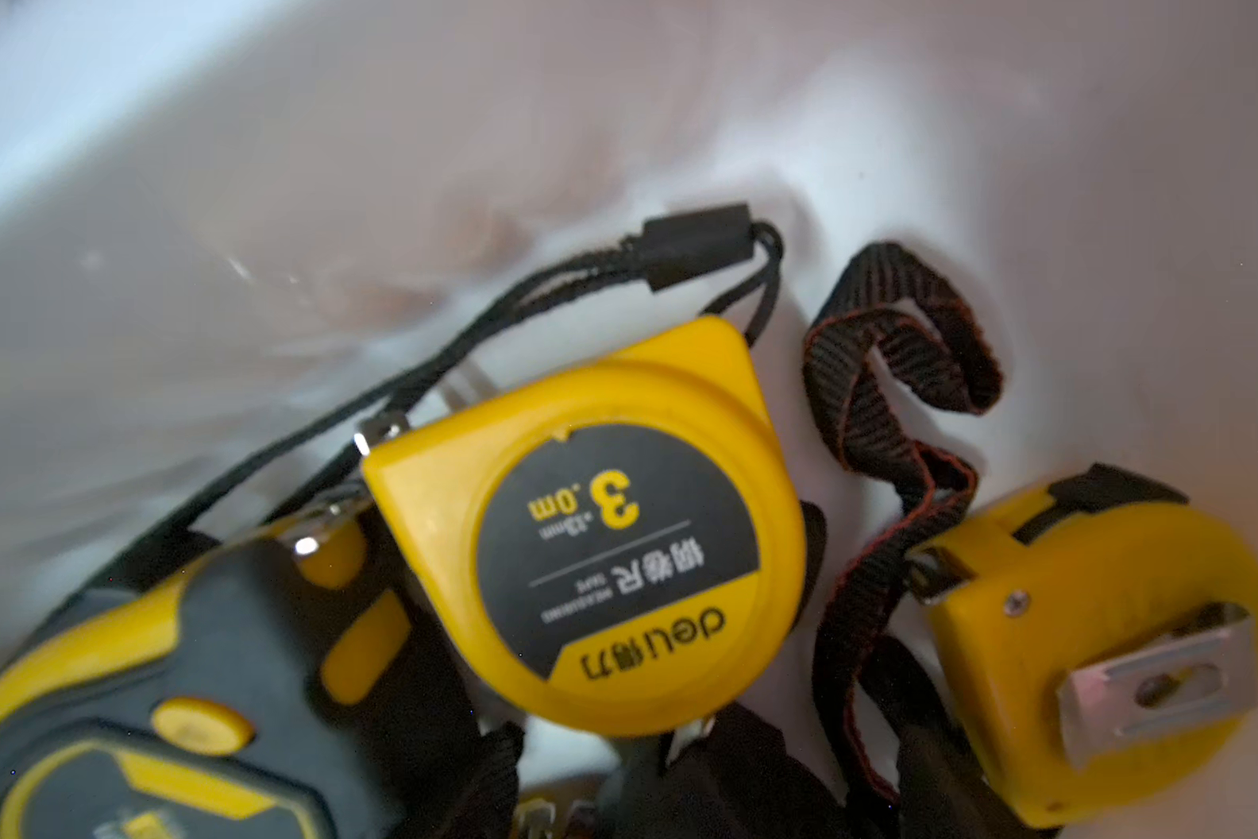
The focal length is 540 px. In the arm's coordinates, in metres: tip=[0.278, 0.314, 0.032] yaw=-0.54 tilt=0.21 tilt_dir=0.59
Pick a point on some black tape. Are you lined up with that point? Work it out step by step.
Black tape: pixel (140, 775)
Spot straight below the gripper: (712, 764)
Offset right in the picture ≈ -0.080 m
Offset up in the picture ≈ 0.015 m (as if seen from straight overhead; perspective puts the point's pixel below the landing spot)
Picture right, in the arm's axes = (cos(yaw), sin(yaw)) = (cos(-0.54), sin(-0.54)) = (0.858, -0.514)
Picture up, in the arm's axes = (-sin(yaw), cos(yaw)) = (0.514, 0.858)
Move = offset right × picture right + offset up × picture up = -0.080 × (0.858, -0.514) + 0.015 × (0.514, 0.858) = (-0.061, 0.054) m
Goal = tip + move = (0.278, 0.314) + (-0.061, 0.054) = (0.217, 0.368) m
Length of the move = √((-0.061)² + 0.054²) = 0.081 m
Lined up (within 0.02 m)? 0.081 ≥ 0.02, so no
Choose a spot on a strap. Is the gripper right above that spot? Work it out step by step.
Strap: pixel (861, 421)
Spot straight below the gripper: (712, 764)
Offset right in the picture ≈ 0.030 m
Offset up in the picture ≈ 0.054 m
Picture right, in the arm's axes = (cos(yaw), sin(yaw)) = (cos(-0.54), sin(-0.54)) = (0.858, -0.514)
Picture up, in the arm's axes = (-sin(yaw), cos(yaw)) = (0.514, 0.858)
Move = offset right × picture right + offset up × picture up = 0.030 × (0.858, -0.514) + 0.054 × (0.514, 0.858) = (0.053, 0.031) m
Goal = tip + move = (0.278, 0.314) + (0.053, 0.031) = (0.331, 0.345) m
Length of the move = √(0.053² + 0.031²) = 0.061 m
Lined up (within 0.02 m)? 0.061 ≥ 0.02, so no
